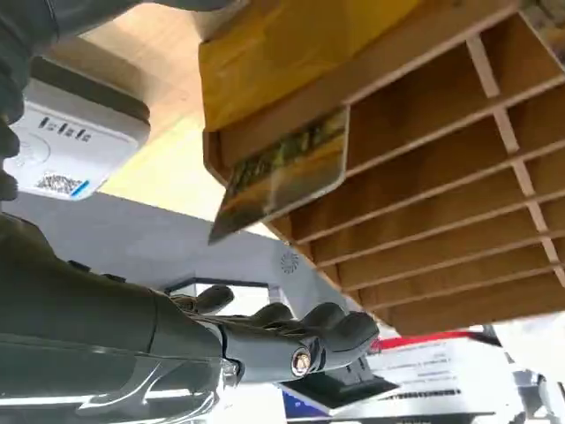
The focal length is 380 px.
### Along the viewing direction, how far away is the picture card seen at <281, 172>? A rough figure will do. Say it as you would aloud.
thirteen centimetres

### Could you estimate how far the spot at <305, 185> is from the camera? A rough figure will do. Say it as you would aloud.
twelve centimetres

### Looking at this photo, what's the depth of the spot at <330, 271>? A rough figure will do. Say it as you would aloud.
twenty-one centimetres

